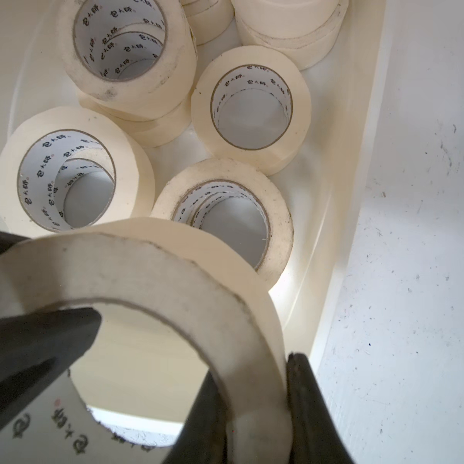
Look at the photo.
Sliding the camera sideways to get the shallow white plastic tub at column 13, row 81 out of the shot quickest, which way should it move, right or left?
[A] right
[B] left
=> [A]
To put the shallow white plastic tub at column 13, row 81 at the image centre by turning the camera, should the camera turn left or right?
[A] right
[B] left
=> [B]
